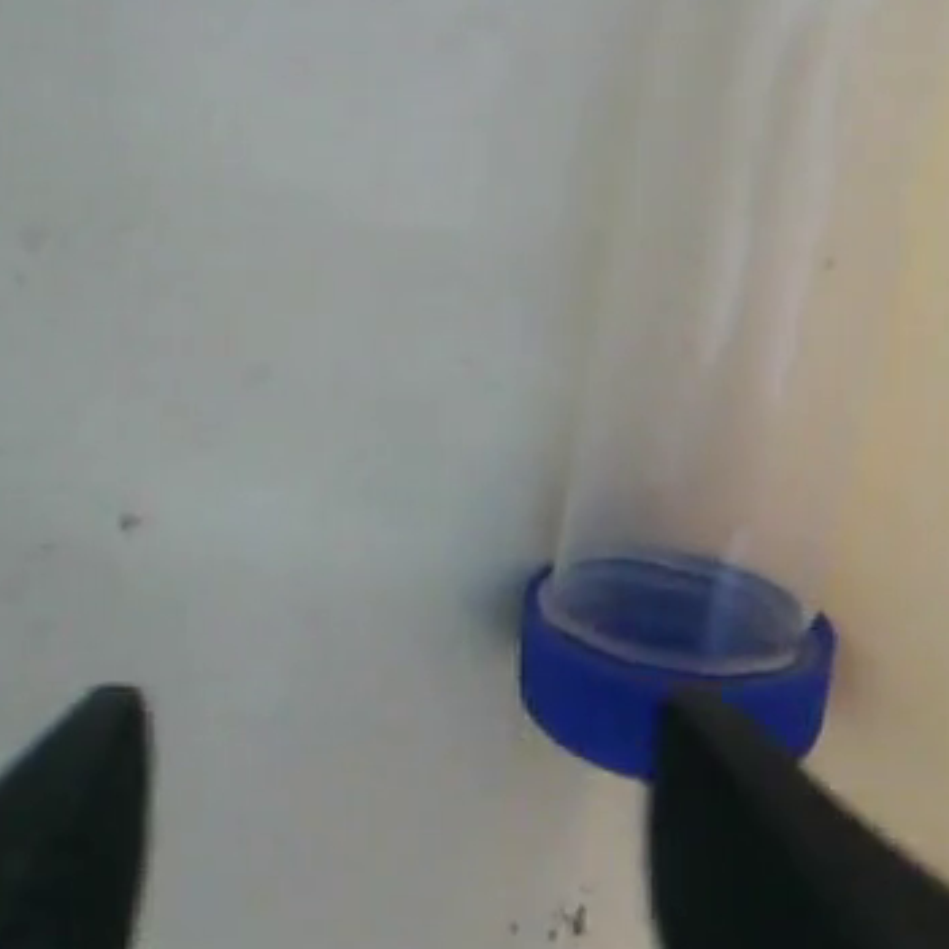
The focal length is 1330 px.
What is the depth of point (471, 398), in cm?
15.3
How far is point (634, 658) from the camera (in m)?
0.148
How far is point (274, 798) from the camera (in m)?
0.166
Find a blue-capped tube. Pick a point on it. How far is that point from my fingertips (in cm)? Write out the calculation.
Where the fingertips would meet: at (409, 781), depth ≈ 12.0 cm
Blue-capped tube: at (685, 663), depth ≈ 14.7 cm
Ahead = object depth - fingertip depth = 14.7 - 12.0 = 2.7 cm
Right of the fingertips ≈ 3.0 cm
Down from the fingertips ≈ -0.6 cm
Straight-line distance = √(ahead² + right² + down²) = √(2.7² + 3.0² + (-0.6)²) = 4.1 cm
